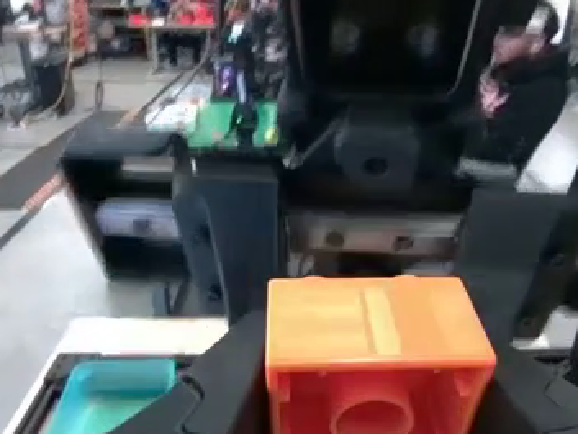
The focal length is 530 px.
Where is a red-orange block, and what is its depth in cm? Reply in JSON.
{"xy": [380, 357], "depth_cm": 7.3}
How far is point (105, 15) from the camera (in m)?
5.720
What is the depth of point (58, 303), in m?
2.462
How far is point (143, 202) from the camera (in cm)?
16.0
